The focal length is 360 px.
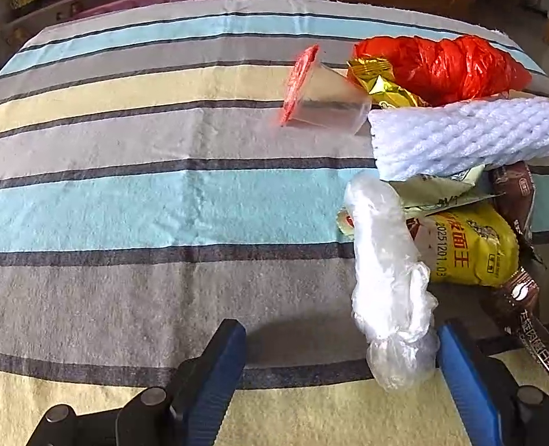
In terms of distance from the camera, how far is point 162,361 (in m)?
0.119

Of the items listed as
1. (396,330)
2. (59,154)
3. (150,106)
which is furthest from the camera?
(150,106)

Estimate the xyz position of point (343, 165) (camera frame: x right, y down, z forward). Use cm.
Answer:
(3.4, -2.9, 17.6)

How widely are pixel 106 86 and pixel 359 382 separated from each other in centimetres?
24.6

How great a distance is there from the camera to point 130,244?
149mm

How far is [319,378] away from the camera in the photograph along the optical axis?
11.6cm

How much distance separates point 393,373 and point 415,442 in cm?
3.1

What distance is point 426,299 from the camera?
0.328 ft

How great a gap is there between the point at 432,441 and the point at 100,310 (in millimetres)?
136

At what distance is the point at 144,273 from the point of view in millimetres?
141

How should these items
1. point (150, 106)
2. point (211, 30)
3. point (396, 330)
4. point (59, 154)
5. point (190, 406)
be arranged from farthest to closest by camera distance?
point (211, 30)
point (150, 106)
point (59, 154)
point (396, 330)
point (190, 406)

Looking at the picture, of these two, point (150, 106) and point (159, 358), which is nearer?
point (159, 358)

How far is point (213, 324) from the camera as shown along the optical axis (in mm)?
129

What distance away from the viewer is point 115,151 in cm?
18.4

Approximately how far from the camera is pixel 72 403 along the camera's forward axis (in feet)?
0.353

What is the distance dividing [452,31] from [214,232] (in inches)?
12.92

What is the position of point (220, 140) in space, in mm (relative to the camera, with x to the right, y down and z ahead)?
(-30, -44, 187)

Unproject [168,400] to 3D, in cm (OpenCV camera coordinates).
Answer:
(-2.8, 4.3, 7.7)

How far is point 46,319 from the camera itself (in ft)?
0.418

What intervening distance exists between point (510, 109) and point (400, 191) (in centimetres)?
8.0

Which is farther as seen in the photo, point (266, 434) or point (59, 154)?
point (59, 154)

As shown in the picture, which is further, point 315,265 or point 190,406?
point 315,265

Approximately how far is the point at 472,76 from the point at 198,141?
0.545 feet
